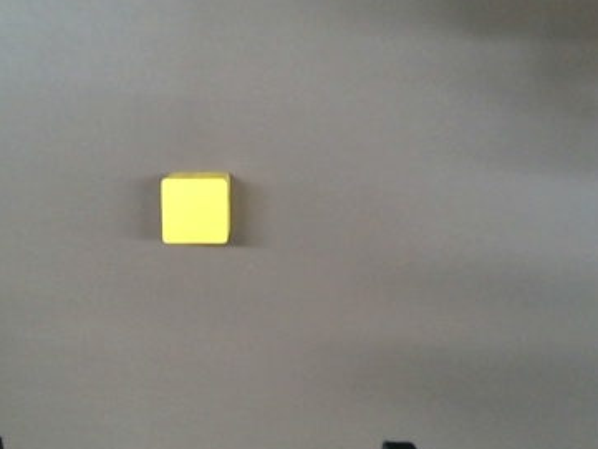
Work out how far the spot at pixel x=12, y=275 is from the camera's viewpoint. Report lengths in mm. 527
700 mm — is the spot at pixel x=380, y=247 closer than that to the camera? Yes.
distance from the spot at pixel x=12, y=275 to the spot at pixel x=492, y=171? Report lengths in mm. 407
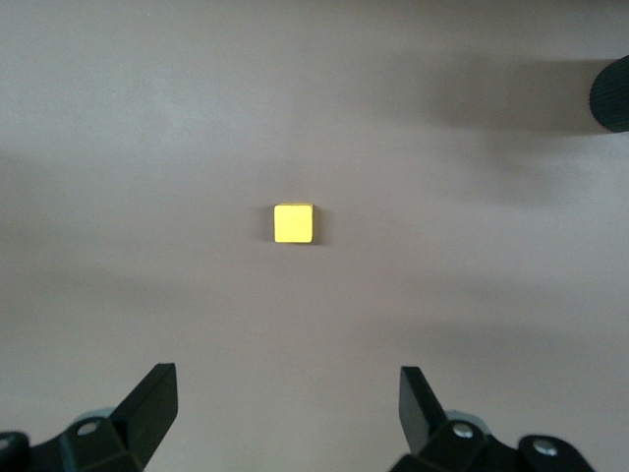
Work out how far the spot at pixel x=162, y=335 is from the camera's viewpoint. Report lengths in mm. 596
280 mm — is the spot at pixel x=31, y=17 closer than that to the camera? No.
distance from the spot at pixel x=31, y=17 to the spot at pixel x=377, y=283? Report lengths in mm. 620
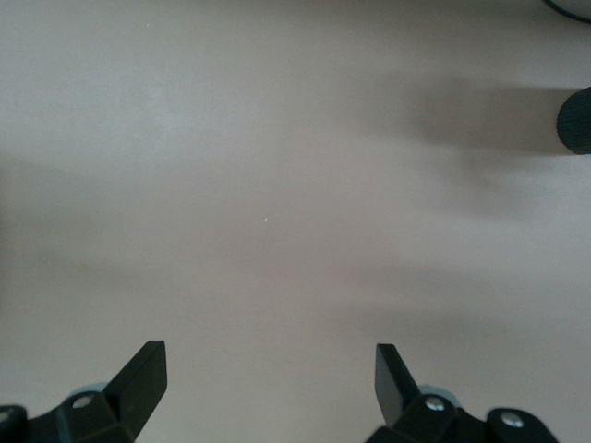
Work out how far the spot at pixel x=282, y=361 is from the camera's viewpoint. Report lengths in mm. 577
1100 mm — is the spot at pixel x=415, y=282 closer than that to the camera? Yes.
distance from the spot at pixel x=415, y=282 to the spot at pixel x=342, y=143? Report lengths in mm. 243
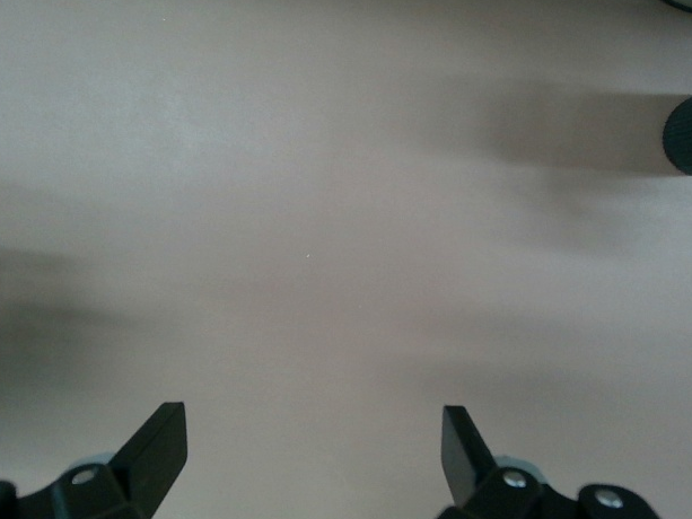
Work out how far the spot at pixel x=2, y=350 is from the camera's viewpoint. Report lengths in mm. 572
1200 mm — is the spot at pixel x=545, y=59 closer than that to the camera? Yes.
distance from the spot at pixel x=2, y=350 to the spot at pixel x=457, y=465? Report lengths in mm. 661
